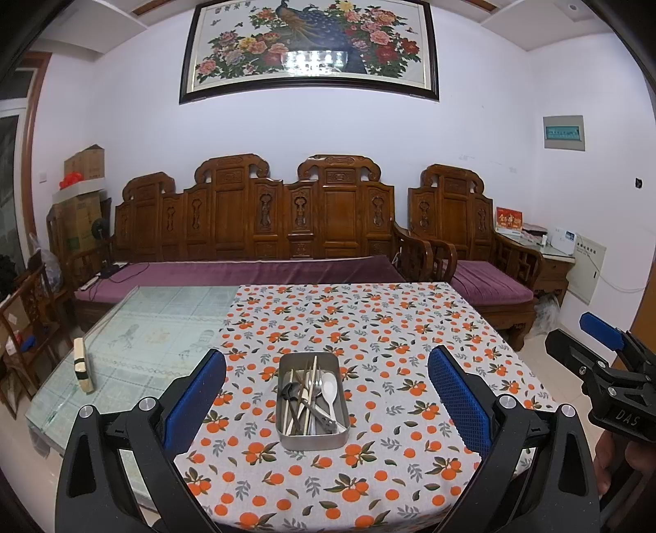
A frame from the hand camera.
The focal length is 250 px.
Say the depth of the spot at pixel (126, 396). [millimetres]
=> Roughly 398 mm.
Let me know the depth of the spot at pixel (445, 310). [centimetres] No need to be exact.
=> Roughly 79 cm.
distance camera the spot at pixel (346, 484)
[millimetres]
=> Roughly 296 mm.
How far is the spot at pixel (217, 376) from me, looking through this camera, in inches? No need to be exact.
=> Roughly 4 in.
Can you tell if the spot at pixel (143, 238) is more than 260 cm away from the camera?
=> Nope.
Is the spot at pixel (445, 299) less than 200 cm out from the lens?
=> Yep.
